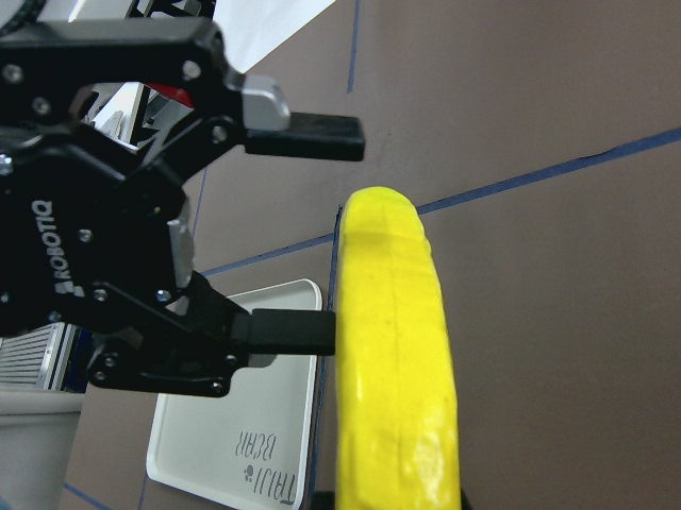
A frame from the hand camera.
[request] depth of the spot at (533, 261)
Reply in plain English.
[reply] Approximately 39.7 cm.
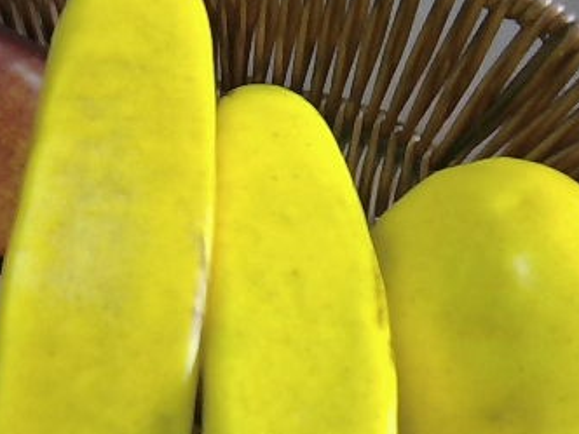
[request] depth of the spot at (464, 239)
Reply in plain English.
[reply] Approximately 17.1 cm.
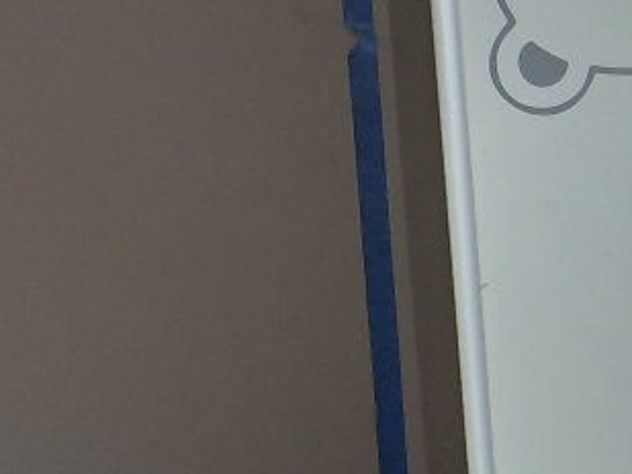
[request] depth of the spot at (381, 115)
Reply in plain English.
[reply] Approximately 32.6 cm.
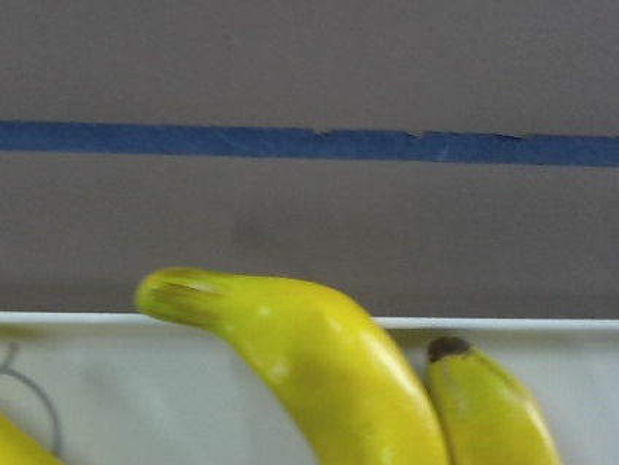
[request] depth of the spot at (212, 217)
Reply in plain English.
[reply] Approximately 22.4 cm.
